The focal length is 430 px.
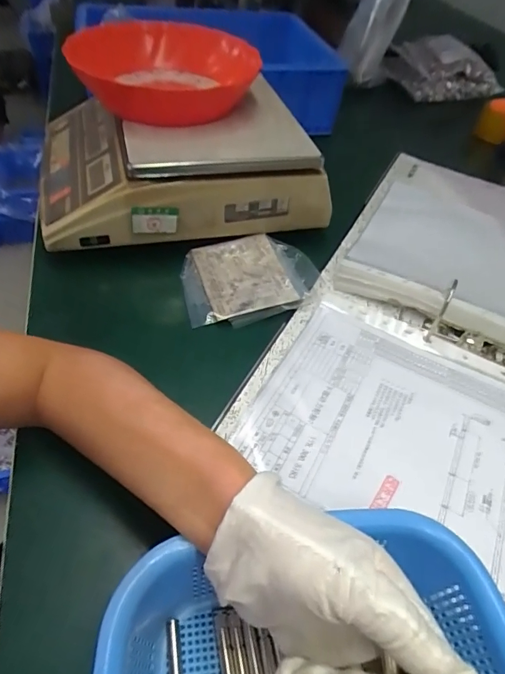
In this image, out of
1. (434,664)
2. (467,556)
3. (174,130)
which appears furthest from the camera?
(174,130)

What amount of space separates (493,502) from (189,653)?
242mm

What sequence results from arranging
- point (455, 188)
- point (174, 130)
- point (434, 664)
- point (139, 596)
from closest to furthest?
1. point (434, 664)
2. point (139, 596)
3. point (174, 130)
4. point (455, 188)

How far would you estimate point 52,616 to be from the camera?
0.309 meters

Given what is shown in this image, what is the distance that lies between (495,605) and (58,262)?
0.461m

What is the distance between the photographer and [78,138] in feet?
1.659

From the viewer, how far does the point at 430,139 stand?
75.5 centimetres

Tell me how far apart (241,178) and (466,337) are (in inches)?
10.81

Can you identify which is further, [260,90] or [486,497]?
[260,90]

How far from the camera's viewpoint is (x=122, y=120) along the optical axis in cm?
43.9

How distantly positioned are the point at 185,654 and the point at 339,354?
10.37 inches

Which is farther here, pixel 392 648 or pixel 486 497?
pixel 486 497

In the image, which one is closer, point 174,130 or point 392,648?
point 392,648

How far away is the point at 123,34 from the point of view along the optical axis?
1.562ft

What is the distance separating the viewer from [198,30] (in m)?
0.470

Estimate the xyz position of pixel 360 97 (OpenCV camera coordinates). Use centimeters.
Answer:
(19.9, -44.1, 79.7)

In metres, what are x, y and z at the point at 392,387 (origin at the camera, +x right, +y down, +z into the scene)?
(0.127, 0.046, 0.394)

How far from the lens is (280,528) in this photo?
18.8 centimetres

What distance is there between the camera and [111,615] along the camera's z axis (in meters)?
0.207

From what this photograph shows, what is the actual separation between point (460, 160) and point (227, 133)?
490mm

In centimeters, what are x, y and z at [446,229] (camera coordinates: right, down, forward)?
(23.8, -13.1, 53.2)

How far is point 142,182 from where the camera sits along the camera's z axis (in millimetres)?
416

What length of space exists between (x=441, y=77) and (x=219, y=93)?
57.2 cm
